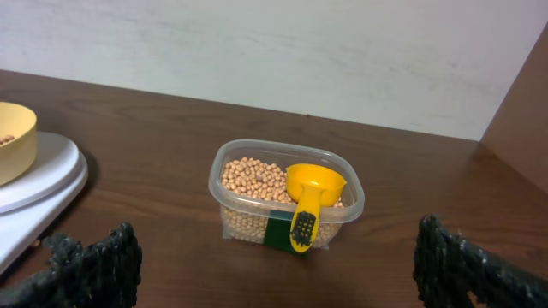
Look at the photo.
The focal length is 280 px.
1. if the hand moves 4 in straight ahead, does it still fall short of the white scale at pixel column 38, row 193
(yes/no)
Yes.
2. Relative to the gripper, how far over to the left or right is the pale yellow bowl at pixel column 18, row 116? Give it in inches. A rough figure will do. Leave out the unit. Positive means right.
-11
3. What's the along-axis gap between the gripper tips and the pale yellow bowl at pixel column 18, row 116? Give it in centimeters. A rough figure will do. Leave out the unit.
22
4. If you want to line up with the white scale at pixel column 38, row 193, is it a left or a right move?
left
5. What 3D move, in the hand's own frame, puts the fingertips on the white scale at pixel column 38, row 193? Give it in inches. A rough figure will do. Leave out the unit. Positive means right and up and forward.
(-9, -3, 6)
